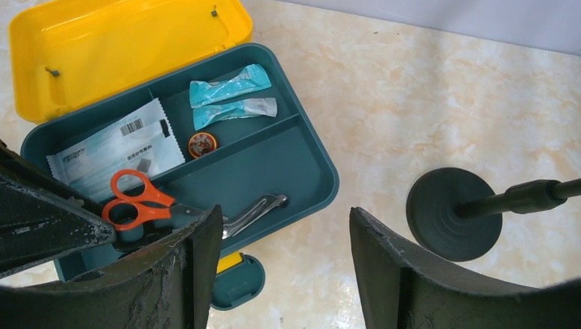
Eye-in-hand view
### i need the depth for the spot at (518, 80)
Roughly is fine.
431 millimeters

### What distance separates the spot at (280, 146) from the camera? Roughly is fine.
285 millimeters

### camera to the spot at (196, 82) distance pls
Roughly is fine.
287 millimeters

### What's the distance to the spot at (335, 203) from the camera position? Roughly is fine.
379 millimeters

